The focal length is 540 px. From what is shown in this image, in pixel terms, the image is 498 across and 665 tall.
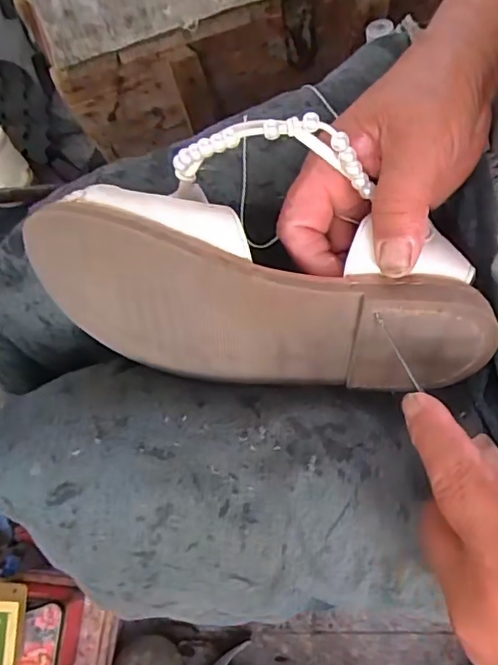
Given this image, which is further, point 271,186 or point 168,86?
point 168,86

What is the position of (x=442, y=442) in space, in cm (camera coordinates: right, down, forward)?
(7.1, 4.0, 19.0)

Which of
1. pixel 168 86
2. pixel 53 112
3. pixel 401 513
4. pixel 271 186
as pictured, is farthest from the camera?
pixel 53 112

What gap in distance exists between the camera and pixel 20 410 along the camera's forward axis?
10.61 inches

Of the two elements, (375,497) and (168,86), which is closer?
(375,497)

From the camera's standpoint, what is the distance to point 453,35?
0.228 meters

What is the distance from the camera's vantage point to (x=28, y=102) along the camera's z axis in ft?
2.417

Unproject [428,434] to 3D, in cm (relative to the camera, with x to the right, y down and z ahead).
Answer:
(6.8, 3.9, 19.7)

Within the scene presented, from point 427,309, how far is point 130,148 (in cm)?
53.2

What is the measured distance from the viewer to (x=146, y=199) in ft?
0.785

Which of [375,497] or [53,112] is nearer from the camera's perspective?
[375,497]

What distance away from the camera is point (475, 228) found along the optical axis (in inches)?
10.30

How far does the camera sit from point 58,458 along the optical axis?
0.804 ft

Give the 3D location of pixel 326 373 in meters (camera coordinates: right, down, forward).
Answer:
(0.040, 0.021, 0.266)

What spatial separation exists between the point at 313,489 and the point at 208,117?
0.522m

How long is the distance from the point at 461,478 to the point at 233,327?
0.373 feet

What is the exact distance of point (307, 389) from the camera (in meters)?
0.270

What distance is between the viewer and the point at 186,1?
0.525m

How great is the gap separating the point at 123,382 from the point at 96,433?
0.031 m

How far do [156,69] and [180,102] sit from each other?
0.170 feet

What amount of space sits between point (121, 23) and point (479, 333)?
0.463m

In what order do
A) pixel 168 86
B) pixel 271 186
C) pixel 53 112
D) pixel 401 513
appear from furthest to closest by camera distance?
1. pixel 53 112
2. pixel 168 86
3. pixel 271 186
4. pixel 401 513

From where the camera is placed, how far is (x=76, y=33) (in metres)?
0.527
